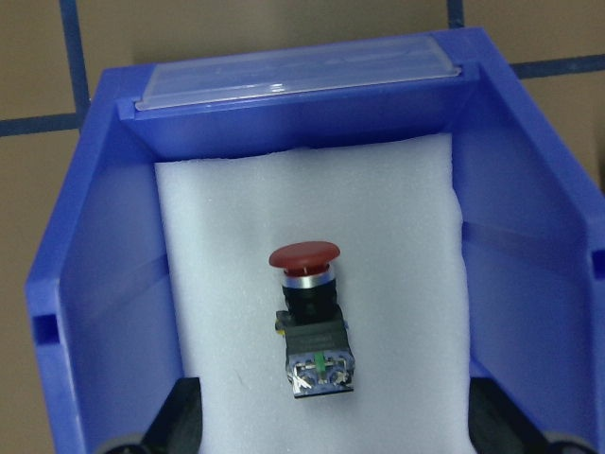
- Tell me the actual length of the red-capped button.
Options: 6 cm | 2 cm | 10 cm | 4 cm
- 4 cm
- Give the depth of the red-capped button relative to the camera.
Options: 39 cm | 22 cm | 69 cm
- 22 cm
